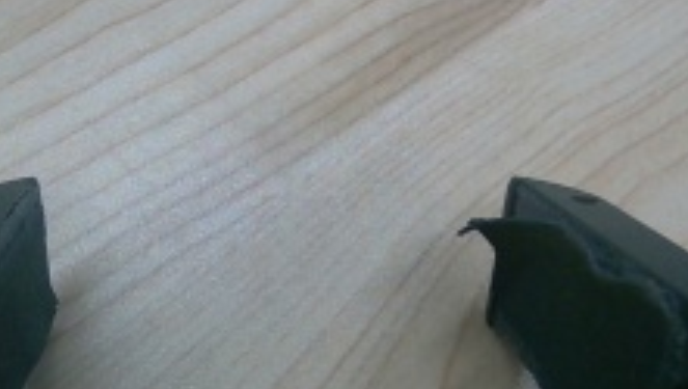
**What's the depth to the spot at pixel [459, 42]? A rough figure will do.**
I'd say 0.14 m.

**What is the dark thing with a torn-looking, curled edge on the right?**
It looks like one of the gripper's fingers, with a ragged dark covering.

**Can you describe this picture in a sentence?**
It shows a close view of a light wood-grain surface, with two dark gripper fingers reaching in at the lower left and lower right.

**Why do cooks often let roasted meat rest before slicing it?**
Resting helps the meat hold on to its juices when it is cut.

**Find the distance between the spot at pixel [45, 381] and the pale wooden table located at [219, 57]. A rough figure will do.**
~0.07 m

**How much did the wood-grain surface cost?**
I can't tell its price from the photo.

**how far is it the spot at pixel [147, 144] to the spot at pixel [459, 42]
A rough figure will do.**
The distance is about 0.06 m.

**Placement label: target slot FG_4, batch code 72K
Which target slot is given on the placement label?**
The target slot is FG_4.

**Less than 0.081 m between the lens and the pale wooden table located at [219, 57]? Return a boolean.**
false

